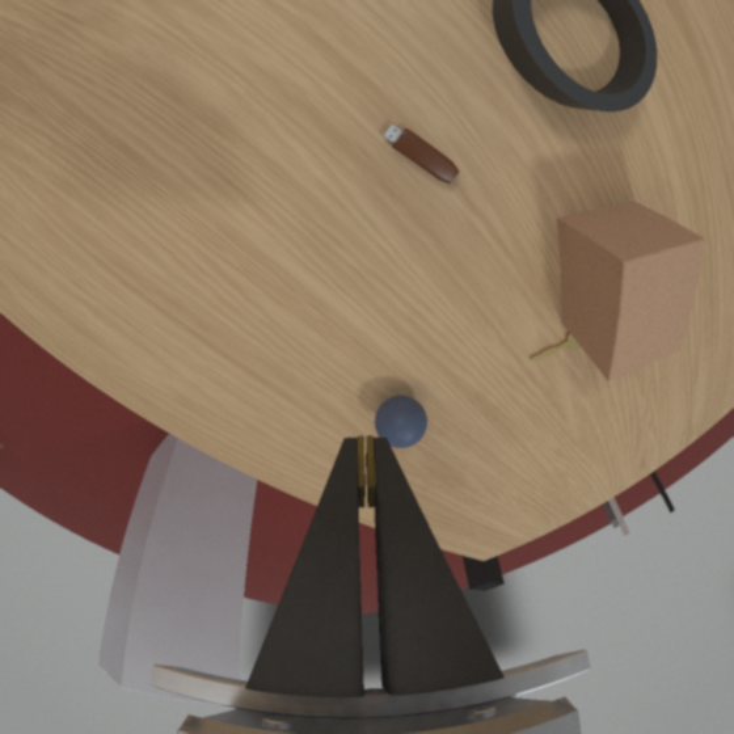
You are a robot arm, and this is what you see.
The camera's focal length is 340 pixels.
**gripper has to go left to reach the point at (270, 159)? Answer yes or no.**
Yes

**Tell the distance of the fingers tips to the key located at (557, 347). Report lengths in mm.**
205 mm

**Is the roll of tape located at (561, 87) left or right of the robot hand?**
Right

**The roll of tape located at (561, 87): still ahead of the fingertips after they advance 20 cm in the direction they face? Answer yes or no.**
No

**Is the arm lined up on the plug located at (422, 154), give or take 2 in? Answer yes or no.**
No

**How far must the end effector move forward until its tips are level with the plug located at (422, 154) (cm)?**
11.7 cm

